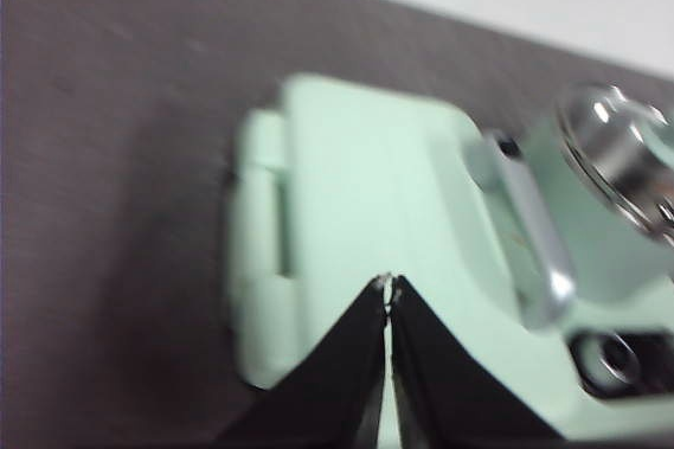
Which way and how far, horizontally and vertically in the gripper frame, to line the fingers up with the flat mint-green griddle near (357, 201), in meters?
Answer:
0.020 m to the left; 0.066 m down
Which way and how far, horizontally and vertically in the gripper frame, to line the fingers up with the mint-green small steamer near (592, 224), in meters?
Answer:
0.136 m to the right; 0.093 m down
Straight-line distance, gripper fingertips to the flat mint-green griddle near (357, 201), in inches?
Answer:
approx. 8.2 in
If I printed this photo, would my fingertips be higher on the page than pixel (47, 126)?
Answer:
no
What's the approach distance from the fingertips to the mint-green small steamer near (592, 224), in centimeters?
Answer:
approx. 22.0 cm
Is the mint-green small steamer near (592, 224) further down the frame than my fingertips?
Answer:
no
